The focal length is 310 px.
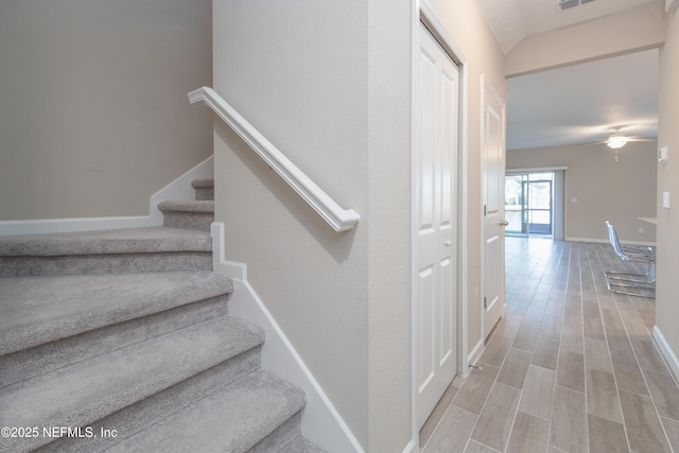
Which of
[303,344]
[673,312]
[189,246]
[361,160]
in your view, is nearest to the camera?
[361,160]

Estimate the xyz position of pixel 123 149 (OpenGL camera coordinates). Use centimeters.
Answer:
(-153, 55, -218)

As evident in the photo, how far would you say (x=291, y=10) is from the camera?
49.0 inches

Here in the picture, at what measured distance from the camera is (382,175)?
3.67 feet

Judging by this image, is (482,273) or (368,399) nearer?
(368,399)

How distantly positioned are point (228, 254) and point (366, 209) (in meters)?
0.83

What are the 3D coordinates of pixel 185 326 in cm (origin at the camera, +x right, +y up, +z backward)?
(-69, -44, -136)

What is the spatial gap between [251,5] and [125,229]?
5.39 ft

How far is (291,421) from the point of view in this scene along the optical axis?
120cm

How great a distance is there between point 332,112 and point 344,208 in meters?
0.35

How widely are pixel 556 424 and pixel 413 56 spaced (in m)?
1.91

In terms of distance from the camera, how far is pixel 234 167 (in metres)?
1.49

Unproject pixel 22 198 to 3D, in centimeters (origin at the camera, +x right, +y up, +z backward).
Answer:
(-185, 16, -179)

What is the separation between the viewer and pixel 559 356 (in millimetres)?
2240

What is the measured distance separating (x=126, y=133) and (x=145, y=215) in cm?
60

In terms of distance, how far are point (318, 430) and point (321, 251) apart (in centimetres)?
70

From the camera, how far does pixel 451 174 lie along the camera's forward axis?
186cm

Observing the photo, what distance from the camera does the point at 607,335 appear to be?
101 inches

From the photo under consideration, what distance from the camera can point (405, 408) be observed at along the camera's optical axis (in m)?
1.31

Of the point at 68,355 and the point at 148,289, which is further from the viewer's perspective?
the point at 148,289

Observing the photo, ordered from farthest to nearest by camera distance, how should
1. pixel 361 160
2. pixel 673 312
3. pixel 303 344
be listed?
pixel 673 312 → pixel 303 344 → pixel 361 160

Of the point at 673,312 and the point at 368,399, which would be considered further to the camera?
the point at 673,312

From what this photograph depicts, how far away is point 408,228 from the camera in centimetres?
130
